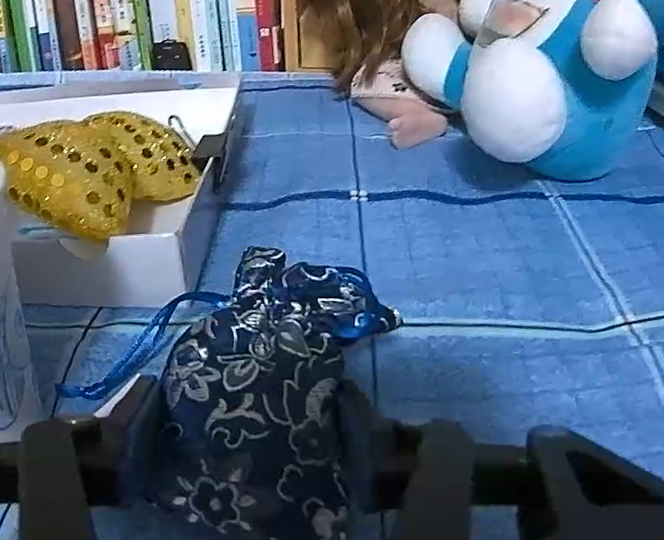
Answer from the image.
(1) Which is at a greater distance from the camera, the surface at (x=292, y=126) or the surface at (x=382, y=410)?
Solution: the surface at (x=292, y=126)
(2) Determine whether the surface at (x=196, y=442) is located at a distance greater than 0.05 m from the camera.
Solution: yes
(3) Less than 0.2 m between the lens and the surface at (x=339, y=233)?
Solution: no
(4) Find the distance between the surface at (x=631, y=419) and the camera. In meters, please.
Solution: about 0.193 m
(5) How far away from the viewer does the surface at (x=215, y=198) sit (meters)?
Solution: about 0.296 m
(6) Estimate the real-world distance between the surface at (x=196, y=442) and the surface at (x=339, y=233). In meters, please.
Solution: about 0.179 m
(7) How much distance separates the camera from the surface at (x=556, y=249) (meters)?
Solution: about 0.282 m
